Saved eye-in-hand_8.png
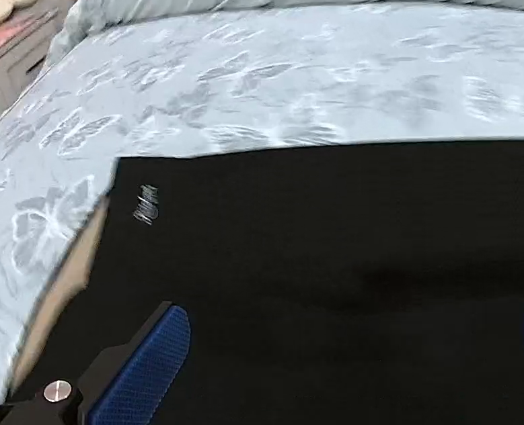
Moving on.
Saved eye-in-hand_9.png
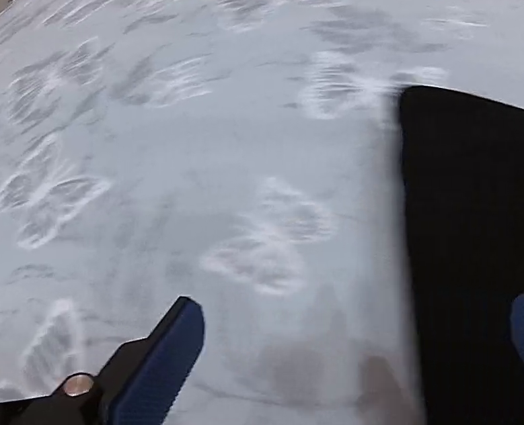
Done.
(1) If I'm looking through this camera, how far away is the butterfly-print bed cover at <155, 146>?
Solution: 11.9 in
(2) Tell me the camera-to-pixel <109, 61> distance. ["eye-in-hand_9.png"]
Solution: 15.7 in
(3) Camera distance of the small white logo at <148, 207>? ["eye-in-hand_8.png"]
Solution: 15.4 in
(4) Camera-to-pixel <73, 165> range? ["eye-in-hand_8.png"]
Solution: 19.5 in
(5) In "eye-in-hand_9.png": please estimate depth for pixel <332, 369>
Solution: 7.4 in
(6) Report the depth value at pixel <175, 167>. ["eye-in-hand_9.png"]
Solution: 11.2 in
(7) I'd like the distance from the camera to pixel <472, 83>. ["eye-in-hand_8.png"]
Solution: 18.1 in
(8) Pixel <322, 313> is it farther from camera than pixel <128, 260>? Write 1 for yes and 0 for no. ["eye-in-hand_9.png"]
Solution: 0
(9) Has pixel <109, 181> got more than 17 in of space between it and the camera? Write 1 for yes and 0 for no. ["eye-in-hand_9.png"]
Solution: 0
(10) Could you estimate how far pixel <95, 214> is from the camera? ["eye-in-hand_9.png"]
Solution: 10.8 in
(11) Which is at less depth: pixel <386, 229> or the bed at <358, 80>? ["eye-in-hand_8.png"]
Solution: pixel <386, 229>
